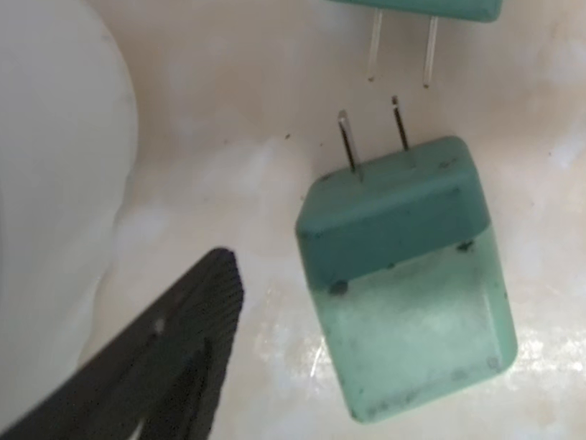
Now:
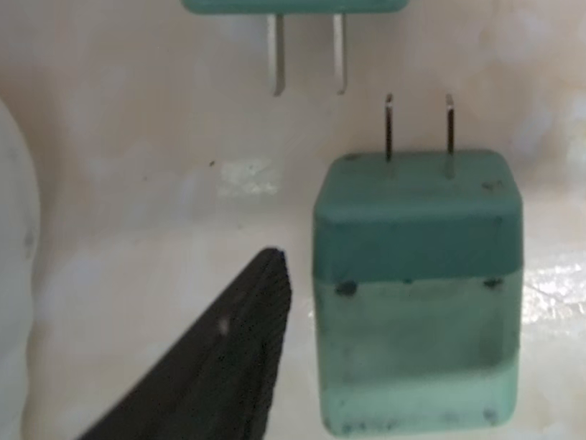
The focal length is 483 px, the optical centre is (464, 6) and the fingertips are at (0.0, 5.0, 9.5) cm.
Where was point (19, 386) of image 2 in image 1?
[88, 322]
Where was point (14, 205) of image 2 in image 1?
[123, 145]
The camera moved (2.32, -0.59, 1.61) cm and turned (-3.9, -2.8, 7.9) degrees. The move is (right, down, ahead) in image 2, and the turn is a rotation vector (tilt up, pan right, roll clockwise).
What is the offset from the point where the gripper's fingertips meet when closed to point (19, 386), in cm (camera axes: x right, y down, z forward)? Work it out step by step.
In image 1: (88, 322)
Lens distortion: small
With the camera's turn undone = (88, 322) rotated by (3.9, 2.8, -7.9) degrees = (180, 310)
Parallax in x = 180 - 19 = 161 px
Pixels from centre = 180 - 464 = -284 px
Depth = (focal length * move right - pixels from centre * move ahead) / parallax = (483 * 2.32 - (-284) * 1.61) / 161 = (1120.56 - (-457.24)) / 161 = 1577.8 / 161 = 9.8 cm
Right of the camera ≈ -9.1 cm
Down from the camera ≈ 7.3 cm
From the fingertips = (right, down, depth) - fingertips = (-9.1, 7.3, 9.8) - (0.0, 5.0, 9.5) = (-9.1, 2.3, 0.3) cm
Between the fingers? no
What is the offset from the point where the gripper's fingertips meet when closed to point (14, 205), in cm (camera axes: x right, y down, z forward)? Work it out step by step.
In image 1: (123, 145)
Lens distortion: small
With the camera's turn undone = (123, 145) rotated by (3.9, 2.8, -7.9) degrees = (182, 148)
Parallax in x = 182 - 14 = 168 px
Pixels from centre = 182 - 464 = -282 px
Depth = (focal length * move right - pixels from centre * move ahead) / parallax = (483 * 2.32 - (-282) * 1.61) / 168 = (1120.56 - (-454.02)) / 168 = 1574.58 / 168 = 9.4 cm
Right of the camera ≈ -8.7 cm
Down from the camera ≈ 3.6 cm
From the fingertips = (right, down, depth) - fingertips = (-8.7, 3.6, 9.4) - (0.0, 5.0, 9.5) = (-8.7, -1.4, -0.1) cm
Between the fingers? no
